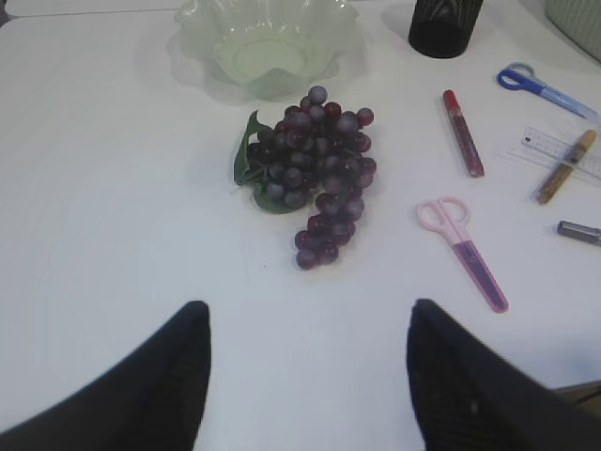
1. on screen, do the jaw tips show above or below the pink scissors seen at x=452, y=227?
In the picture, the jaw tips are below the pink scissors seen at x=452, y=227.
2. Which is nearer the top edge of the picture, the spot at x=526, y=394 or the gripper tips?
The gripper tips are closer to the top edge than the spot at x=526, y=394.
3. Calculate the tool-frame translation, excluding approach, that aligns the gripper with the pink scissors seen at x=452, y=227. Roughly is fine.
Move the gripper 14 centimeters to the right and 10 centimeters down.
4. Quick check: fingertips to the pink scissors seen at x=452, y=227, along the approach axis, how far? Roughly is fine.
30 centimeters more.
